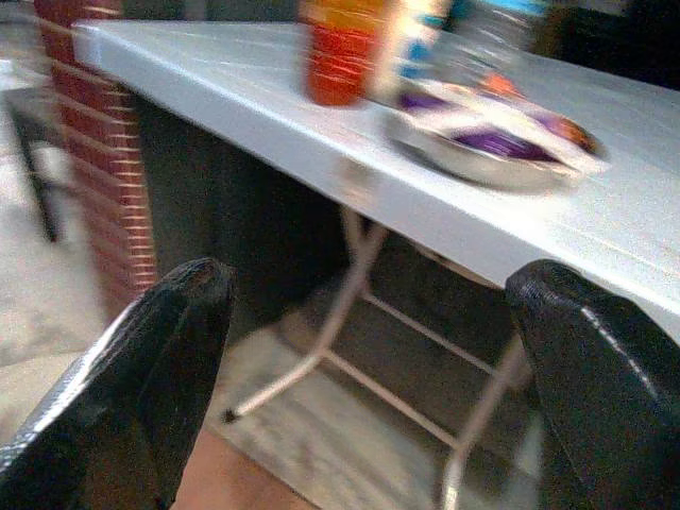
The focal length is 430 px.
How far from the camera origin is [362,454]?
0.860m

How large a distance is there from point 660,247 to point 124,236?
68.0 cm

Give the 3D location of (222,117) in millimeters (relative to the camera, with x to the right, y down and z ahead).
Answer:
(-99, -110, 358)

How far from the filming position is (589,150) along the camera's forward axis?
0.299m

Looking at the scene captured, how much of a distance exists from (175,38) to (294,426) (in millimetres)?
737

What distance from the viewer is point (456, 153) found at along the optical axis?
0.270 meters

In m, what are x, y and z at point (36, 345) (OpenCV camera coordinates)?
(-0.671, 0.213, 0.945)

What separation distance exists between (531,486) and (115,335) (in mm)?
1001

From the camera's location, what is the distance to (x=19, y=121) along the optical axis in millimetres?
1020

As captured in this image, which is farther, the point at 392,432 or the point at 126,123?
the point at 392,432

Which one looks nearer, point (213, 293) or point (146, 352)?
point (146, 352)

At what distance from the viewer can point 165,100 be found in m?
0.402

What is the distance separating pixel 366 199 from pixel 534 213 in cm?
10.5

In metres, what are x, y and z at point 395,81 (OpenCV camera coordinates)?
(0.047, -0.145, 0.371)

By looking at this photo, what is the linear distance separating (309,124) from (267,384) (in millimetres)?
769

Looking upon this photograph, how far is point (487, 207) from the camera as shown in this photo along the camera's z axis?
254 millimetres

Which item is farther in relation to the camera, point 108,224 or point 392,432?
point 392,432

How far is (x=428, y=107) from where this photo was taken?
305mm

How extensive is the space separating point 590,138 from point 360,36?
0.190 meters

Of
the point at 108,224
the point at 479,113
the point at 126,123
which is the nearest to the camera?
the point at 479,113

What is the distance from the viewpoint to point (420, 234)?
0.273 meters

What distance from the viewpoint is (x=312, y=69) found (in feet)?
1.148

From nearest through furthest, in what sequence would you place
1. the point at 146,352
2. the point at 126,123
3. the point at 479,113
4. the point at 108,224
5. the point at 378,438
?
1. the point at 146,352
2. the point at 479,113
3. the point at 126,123
4. the point at 108,224
5. the point at 378,438
